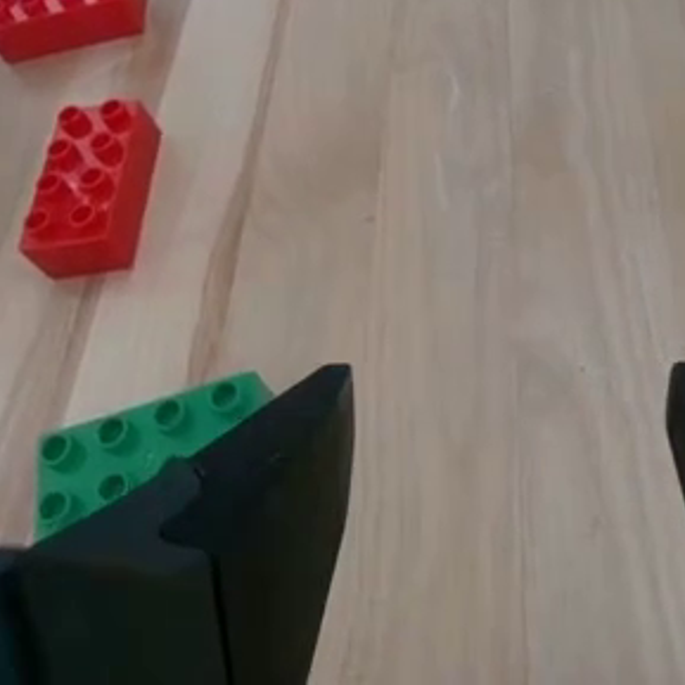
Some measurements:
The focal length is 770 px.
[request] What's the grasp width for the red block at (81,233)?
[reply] ~3.5 centimetres
